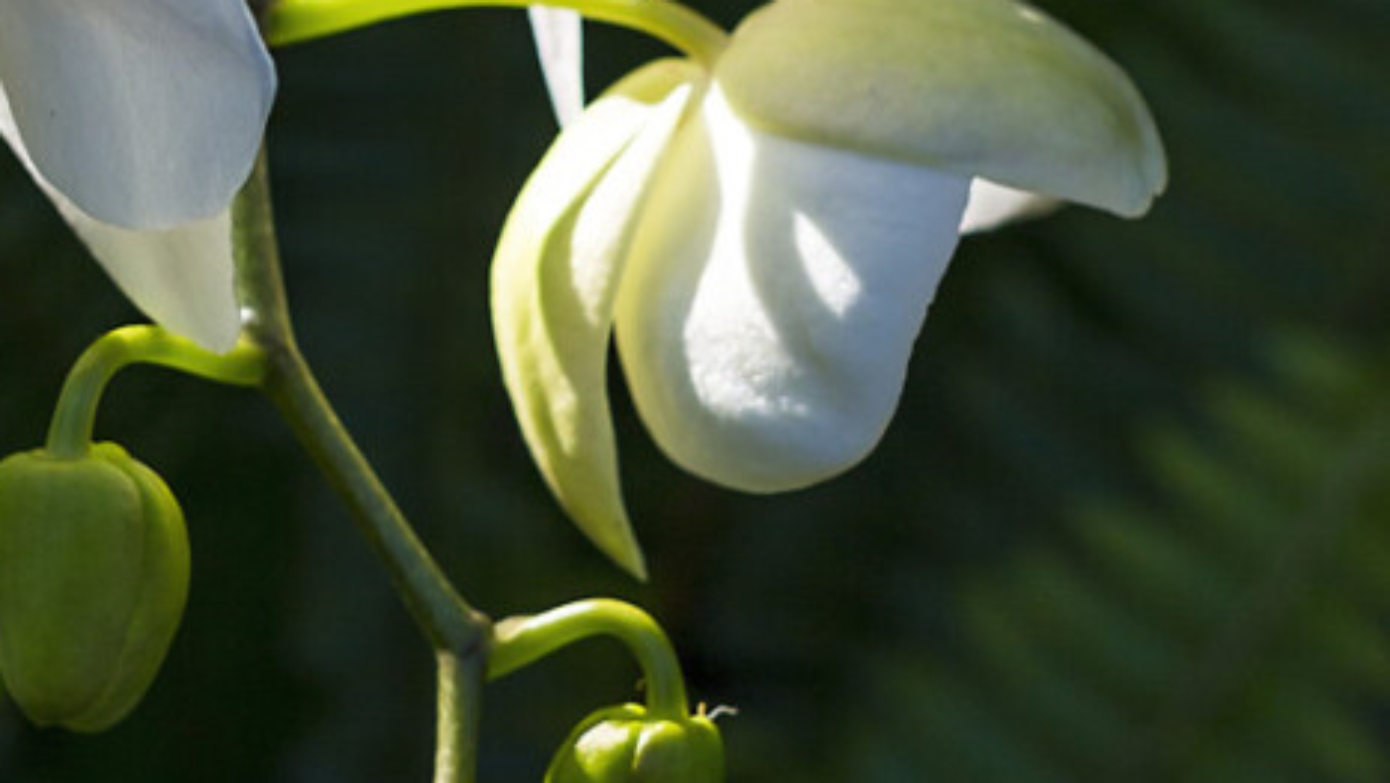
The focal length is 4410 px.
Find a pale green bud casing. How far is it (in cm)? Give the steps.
Pixel: (78, 582)
Endpoints: (78, 456), (81, 730)
Span in pixels = sqrt((81 - 78)^2 + (730 - 456)^2) = 274 px
Physical span: about 2.0 cm
Depth = focal length * physical span / span in pixels = 4410 * 2.0 / 274 = 32.2 cm
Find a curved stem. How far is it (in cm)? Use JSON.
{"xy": [424, 582], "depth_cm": 32.9}
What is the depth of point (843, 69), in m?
0.339
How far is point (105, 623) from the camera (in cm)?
31.9
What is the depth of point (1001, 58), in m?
0.335
